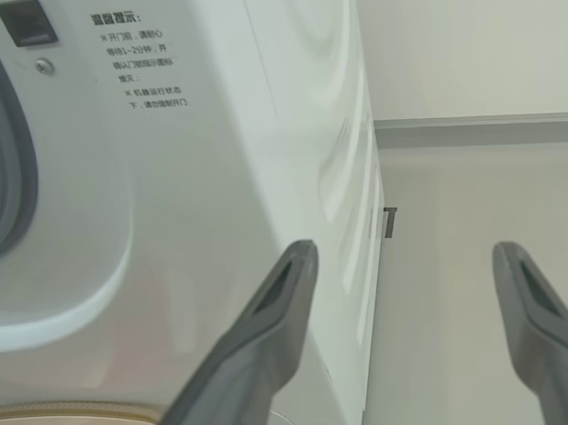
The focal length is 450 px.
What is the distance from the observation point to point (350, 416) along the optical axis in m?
0.423

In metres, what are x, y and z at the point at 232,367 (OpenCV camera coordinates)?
(-0.008, 0.024, 0.073)

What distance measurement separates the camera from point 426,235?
69.8 centimetres

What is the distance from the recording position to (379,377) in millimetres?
532

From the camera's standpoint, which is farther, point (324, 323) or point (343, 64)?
point (343, 64)

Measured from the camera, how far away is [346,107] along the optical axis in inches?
18.88

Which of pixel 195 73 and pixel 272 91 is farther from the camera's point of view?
pixel 272 91

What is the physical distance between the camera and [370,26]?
75.0 cm

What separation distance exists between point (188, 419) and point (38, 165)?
27.0cm

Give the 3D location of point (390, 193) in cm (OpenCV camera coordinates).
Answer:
(19.0, -3.5, 80.2)

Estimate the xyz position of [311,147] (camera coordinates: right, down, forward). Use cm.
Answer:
(2.1, -4.9, 34.6)

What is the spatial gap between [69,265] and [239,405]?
1.050 feet

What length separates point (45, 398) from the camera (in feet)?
1.519

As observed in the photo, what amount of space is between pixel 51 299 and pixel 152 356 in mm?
87

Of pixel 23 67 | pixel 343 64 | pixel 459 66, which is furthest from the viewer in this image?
pixel 459 66

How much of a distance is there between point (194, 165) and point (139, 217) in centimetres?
5.6

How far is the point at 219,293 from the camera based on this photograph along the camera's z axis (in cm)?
31.6

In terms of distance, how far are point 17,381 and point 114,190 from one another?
260 millimetres

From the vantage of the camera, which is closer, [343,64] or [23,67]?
[23,67]

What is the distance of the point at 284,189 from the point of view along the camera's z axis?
0.932 feet

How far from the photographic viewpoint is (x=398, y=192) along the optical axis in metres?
0.801

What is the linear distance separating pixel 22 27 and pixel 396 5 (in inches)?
24.29

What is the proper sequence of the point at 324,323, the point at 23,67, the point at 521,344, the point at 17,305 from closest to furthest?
the point at 521,344
the point at 23,67
the point at 324,323
the point at 17,305
